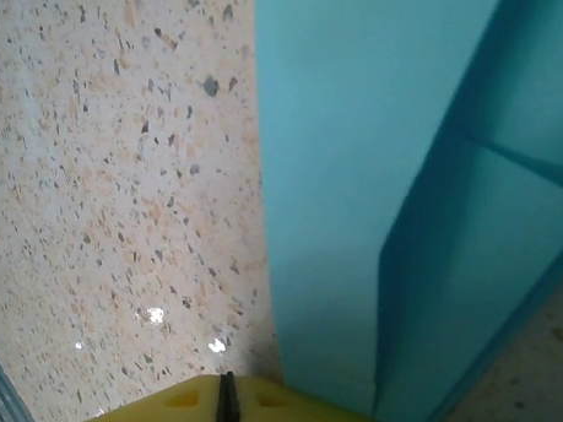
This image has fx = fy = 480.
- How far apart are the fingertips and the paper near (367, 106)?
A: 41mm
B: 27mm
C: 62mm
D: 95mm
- C
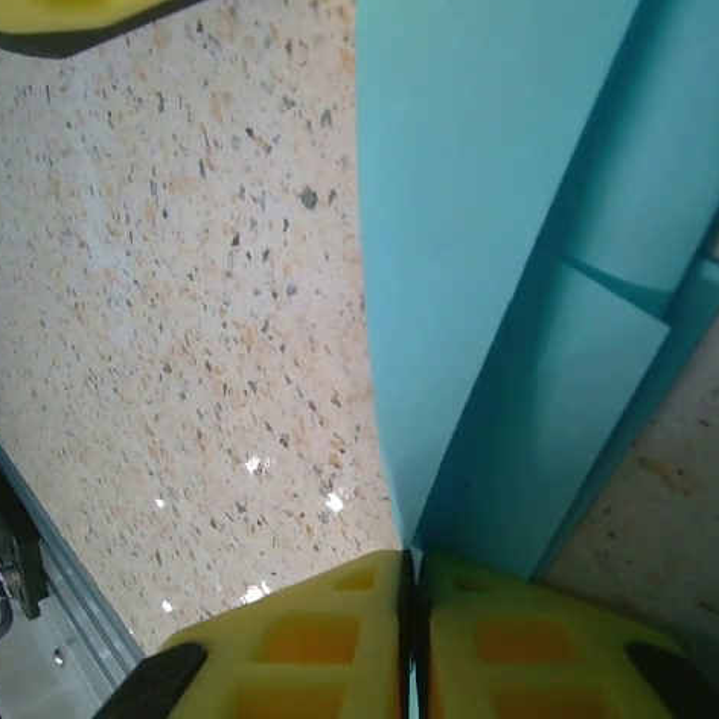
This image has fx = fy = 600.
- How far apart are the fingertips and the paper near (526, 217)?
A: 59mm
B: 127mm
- A
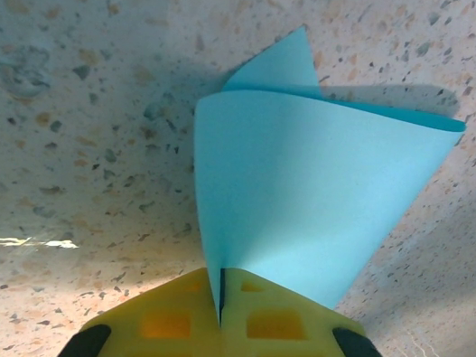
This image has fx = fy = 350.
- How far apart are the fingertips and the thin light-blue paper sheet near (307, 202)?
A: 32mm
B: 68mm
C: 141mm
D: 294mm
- A
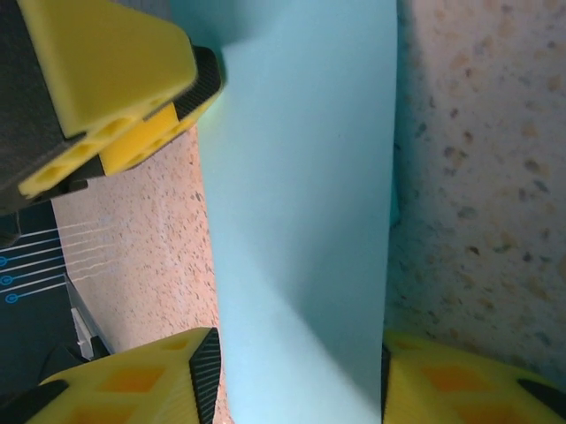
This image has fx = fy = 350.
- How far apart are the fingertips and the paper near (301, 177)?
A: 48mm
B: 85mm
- A
